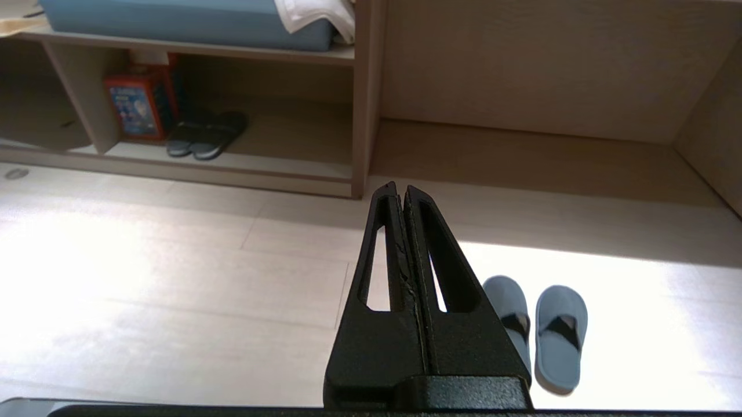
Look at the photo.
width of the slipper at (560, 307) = 99 mm.
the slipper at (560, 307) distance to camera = 830 mm.
